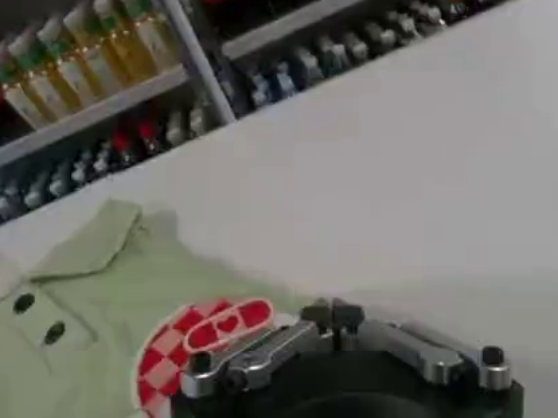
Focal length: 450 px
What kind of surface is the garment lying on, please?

A plain white surface

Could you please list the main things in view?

A green collared shirt, bottles on shelves, and a gripper

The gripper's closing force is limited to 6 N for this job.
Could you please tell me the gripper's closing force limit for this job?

6 N

Of point <14, 79> and the T-shirt located at <59, 355>, which is a longer way from the camera? Reply in plain English.

Point <14, 79>, it's more distant.

Can you tell how far point <55, 148> is from the camera? Reply in plain English.

It's 1447 mm away.

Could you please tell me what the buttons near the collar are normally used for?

They are normally used to fasten the front opening of the garment.

